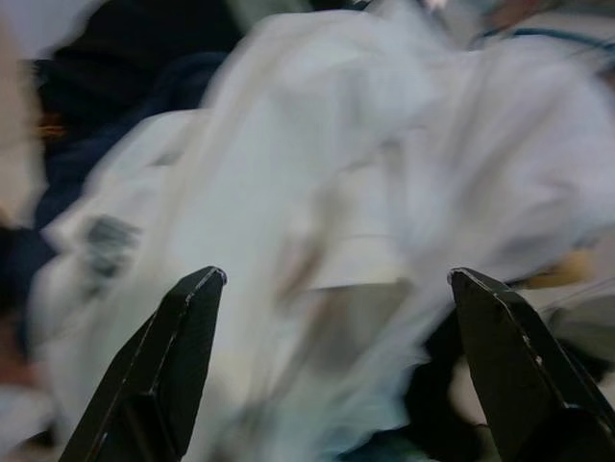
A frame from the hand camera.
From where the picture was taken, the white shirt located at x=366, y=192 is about 16.4cm away.
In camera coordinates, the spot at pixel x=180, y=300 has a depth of 8.6cm.
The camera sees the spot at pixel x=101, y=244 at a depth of 19.0cm.
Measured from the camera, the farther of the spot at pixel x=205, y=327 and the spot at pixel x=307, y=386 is the spot at pixel x=307, y=386.
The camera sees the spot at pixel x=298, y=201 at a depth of 17.1cm.
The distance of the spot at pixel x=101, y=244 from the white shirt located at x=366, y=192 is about 13.1cm.
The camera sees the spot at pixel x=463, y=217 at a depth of 16.9cm.
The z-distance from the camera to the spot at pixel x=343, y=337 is 17.2cm.
